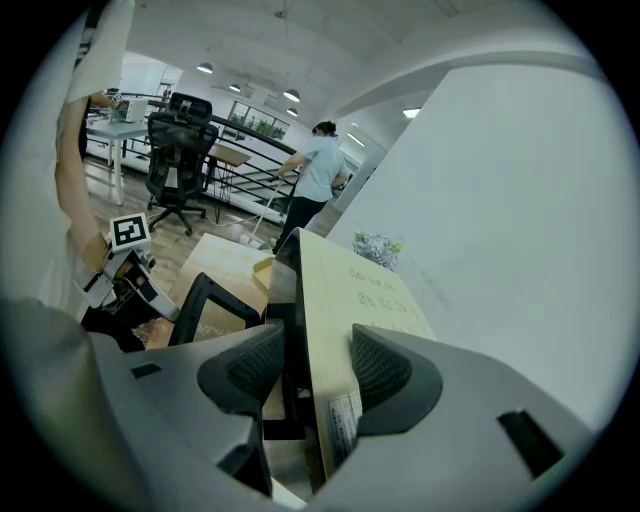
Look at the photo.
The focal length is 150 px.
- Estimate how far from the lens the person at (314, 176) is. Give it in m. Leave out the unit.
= 1.095
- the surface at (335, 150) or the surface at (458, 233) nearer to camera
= surface at (458, 233)
